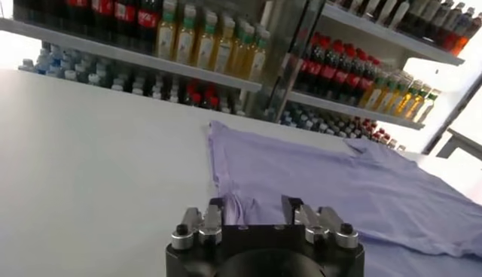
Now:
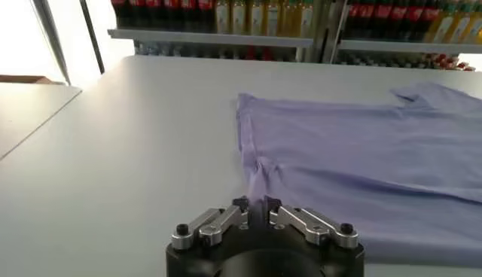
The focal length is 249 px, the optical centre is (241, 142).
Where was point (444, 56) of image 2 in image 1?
[368, 120]
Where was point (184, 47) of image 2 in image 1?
[112, 63]
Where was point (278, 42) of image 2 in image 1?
[225, 81]
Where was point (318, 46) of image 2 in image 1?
[267, 92]
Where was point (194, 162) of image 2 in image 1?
out of view
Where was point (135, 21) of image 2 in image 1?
[44, 17]
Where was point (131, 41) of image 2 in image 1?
[39, 41]
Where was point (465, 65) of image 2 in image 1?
[384, 132]
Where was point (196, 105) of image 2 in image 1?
[103, 182]
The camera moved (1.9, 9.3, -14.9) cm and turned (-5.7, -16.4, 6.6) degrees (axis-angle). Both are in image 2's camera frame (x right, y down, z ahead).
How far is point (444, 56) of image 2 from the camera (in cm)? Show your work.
In image 1: (368, 120)
Lens distortion: small
Without the rotation = (368, 120) rotated by (5.7, 16.4, -6.6) degrees = (474, 64)
Shift in x = 474 - 444 = 30 px
Pixels from centre = 474 - 241 = 233 px
Depth = (focal length · move right - pixels from centre · move ahead) / shift = (249 · 1.9 - 233 · (-14.9)) / 30 = (473.1 - (-3471.7)) / 30 = 3944.8 / 30 = 131.5 cm
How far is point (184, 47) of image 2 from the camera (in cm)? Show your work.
In image 1: (112, 63)
Lens distortion: small
Without the rotation = (112, 63) rotated by (5.7, 16.4, -6.6) degrees = (181, 55)
Shift in y = 55 - 47 = 8 px, too small to triangulate
Depth ≈ 128.9 cm
